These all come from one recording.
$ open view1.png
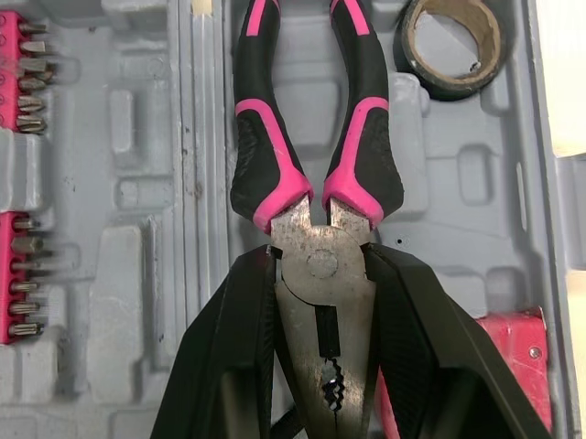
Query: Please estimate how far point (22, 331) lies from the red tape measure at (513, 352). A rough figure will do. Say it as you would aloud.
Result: seventeen centimetres
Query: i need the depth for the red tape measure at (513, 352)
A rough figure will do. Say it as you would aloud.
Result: twelve centimetres
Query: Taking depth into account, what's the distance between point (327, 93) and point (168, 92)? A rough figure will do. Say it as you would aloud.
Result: six centimetres
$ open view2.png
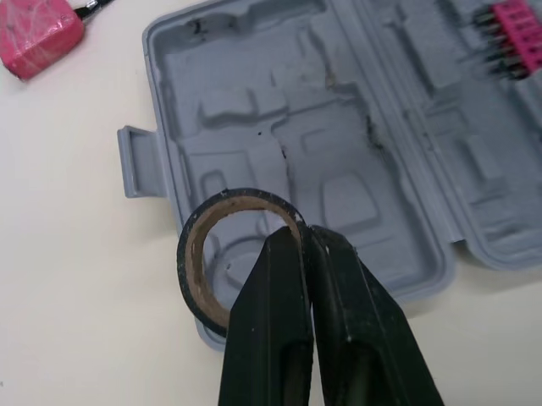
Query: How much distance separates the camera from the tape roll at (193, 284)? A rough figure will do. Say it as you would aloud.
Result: nine centimetres
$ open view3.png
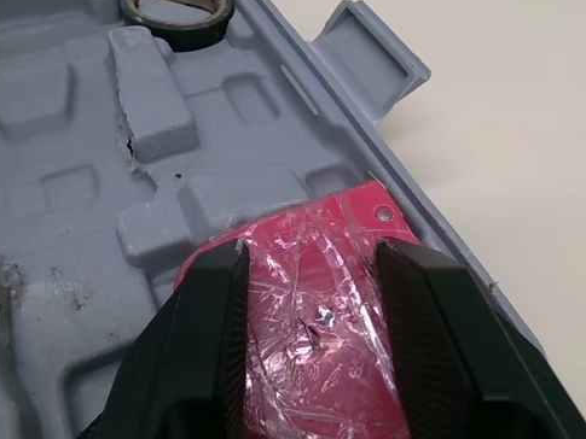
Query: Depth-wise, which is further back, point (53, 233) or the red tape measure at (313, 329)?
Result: point (53, 233)
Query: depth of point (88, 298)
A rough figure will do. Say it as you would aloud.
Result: eleven centimetres
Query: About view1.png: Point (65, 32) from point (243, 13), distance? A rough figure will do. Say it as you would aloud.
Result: seven centimetres
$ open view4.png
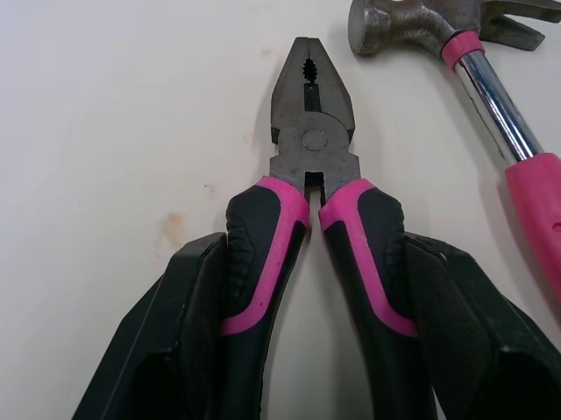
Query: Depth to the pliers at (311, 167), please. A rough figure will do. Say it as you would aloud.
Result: ten centimetres
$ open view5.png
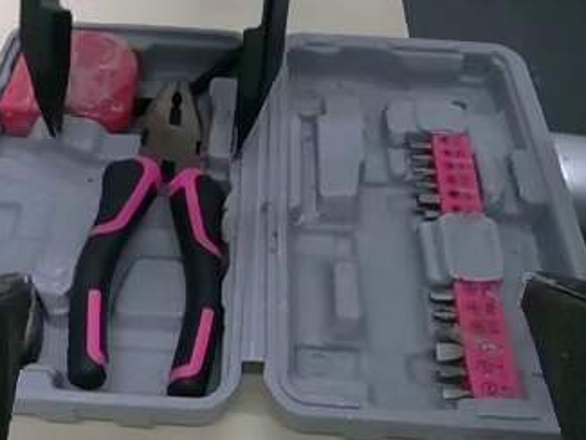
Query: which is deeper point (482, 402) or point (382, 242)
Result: point (382, 242)
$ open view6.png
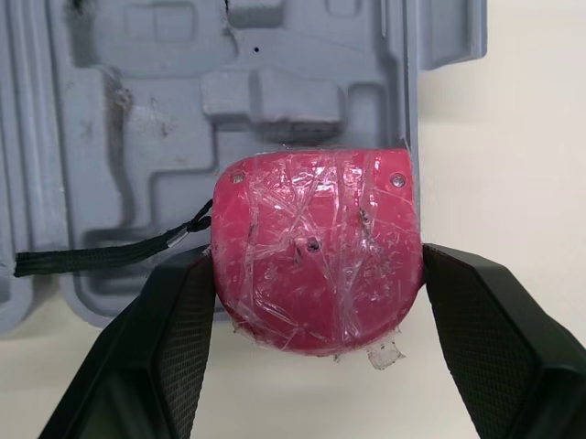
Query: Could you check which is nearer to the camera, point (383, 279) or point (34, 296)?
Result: point (383, 279)
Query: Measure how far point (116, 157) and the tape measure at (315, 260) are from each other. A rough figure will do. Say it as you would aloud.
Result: eight centimetres
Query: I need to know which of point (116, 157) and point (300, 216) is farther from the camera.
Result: point (116, 157)
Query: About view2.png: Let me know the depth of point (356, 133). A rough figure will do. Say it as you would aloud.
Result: eighteen centimetres
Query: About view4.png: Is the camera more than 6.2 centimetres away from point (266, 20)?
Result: yes
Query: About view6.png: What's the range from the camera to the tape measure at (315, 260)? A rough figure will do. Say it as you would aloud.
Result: nine centimetres
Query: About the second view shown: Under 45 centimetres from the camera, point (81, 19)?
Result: yes
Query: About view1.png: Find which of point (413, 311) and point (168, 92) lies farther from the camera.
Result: point (168, 92)
